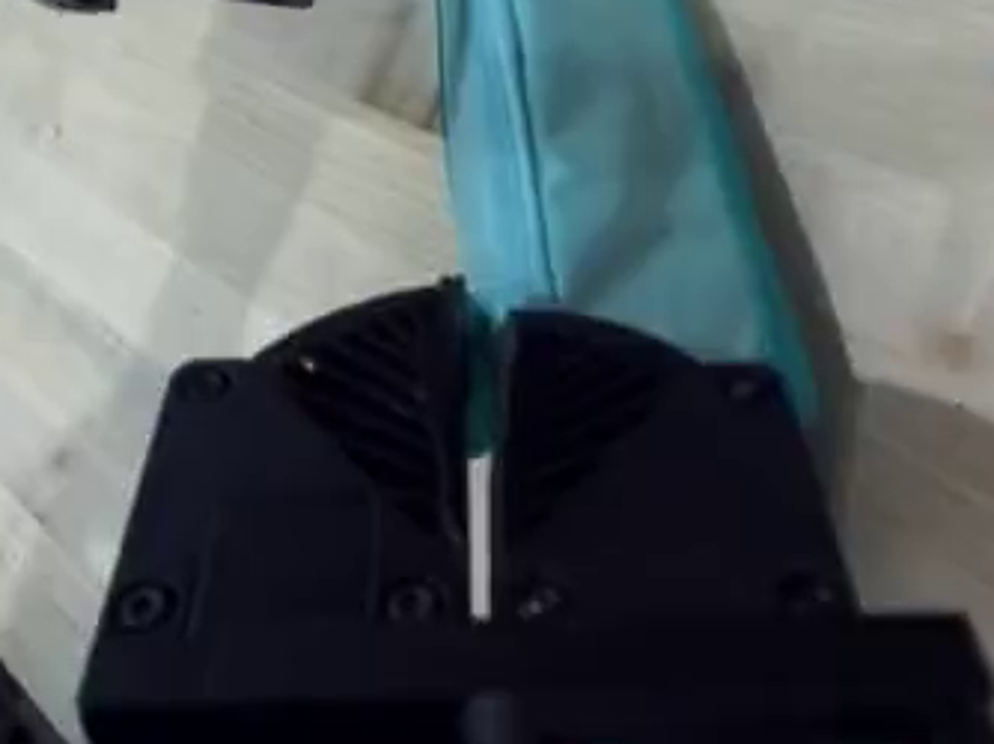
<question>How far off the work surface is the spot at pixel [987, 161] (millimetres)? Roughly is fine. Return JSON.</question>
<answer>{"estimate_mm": 0}</answer>
